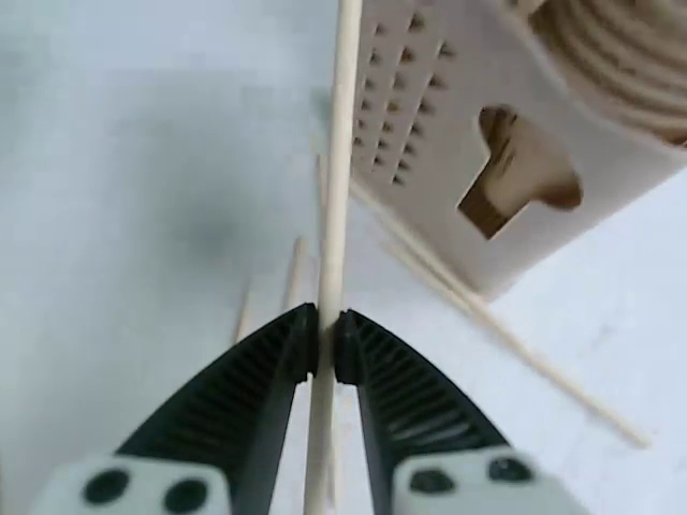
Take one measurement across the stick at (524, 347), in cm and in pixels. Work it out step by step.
True span ~ 17.6 cm
Endpoints: (395, 246), (648, 445)
Span in pixels = sqrt((648 - 395)**2 + (445 - 246)**2) = 322 px
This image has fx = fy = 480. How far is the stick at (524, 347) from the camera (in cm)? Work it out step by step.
Distance = focal length * true span / span in pixels = 480 * 17.6 / 322 = 26.2 cm
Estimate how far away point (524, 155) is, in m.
0.17
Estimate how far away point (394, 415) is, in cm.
9.4
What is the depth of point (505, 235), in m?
0.22
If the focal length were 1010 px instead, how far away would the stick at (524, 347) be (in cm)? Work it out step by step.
Distance = focal length * true span / span in pixels = 1010 * 17.6 / 322 = 55.2 cm
